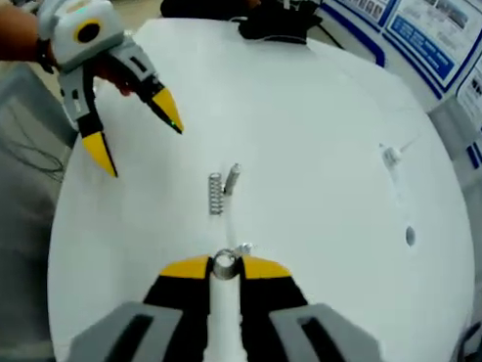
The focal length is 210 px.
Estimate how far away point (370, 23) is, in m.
1.837
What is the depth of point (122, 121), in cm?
29.4
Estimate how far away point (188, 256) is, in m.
0.210
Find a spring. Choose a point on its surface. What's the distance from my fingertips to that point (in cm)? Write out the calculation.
Where the fingertips would meet: at (232, 253), depth ≈ 12.5 cm
Spring: at (215, 181), depth ≈ 26.1 cm
Forward = object depth - fingertip depth = 26.1 - 12.5 = 13.6 cm
Right of the fingertips ≈ -1.8 cm
Down from the fingertips ≈ -3.4 cm
Total distance = √(forward² + right² + down²) = √(13.6² + (-1.8)² + (-3.4)²) = 14.1 cm
